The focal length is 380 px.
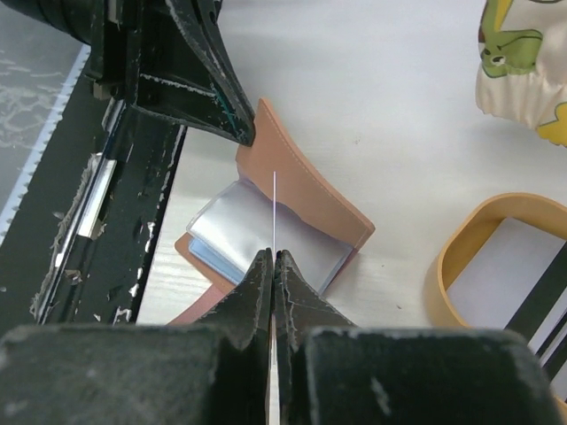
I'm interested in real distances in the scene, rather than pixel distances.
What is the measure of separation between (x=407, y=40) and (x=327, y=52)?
0.255 ft

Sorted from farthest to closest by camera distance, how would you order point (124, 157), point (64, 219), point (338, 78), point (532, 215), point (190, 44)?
point (338, 78)
point (124, 157)
point (64, 219)
point (532, 215)
point (190, 44)

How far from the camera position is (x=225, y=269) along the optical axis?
253mm

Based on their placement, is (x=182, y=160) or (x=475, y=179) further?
(x=182, y=160)

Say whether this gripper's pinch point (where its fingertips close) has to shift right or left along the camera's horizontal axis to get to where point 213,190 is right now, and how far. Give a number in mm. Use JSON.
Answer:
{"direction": "left", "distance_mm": 51}

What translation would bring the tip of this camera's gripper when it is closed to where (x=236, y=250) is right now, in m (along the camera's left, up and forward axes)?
(0.026, -0.007, 0.097)

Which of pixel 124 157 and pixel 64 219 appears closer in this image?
pixel 64 219

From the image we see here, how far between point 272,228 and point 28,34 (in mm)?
356

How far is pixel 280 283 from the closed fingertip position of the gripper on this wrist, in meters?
0.044

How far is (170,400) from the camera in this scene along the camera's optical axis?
0.098 feet

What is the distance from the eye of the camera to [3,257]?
27.6cm

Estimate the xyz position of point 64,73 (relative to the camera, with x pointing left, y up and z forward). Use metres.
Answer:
(0.212, 0.135, 0.365)

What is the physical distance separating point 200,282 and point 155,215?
0.066 m

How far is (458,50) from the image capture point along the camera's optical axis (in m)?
0.354

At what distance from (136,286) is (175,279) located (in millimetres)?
27

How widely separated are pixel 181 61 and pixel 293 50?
16.4cm

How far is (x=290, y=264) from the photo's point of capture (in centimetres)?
12.3

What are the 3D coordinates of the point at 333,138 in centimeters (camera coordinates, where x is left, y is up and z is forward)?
(-4.1, 6.1, 31.5)

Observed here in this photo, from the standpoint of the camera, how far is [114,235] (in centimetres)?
28.3

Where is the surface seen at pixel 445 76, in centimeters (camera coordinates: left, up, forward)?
(-14.3, 12.1, 34.0)

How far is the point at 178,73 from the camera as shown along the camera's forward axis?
0.239m

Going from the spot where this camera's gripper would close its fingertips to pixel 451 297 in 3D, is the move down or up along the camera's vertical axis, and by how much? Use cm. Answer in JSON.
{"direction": "down", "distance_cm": 3.4}

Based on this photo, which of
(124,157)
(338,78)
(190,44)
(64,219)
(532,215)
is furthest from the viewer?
(338,78)

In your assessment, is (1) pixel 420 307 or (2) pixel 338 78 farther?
(2) pixel 338 78

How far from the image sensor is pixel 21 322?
25.3 cm

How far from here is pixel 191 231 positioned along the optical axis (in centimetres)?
25.5

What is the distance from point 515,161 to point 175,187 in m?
0.264
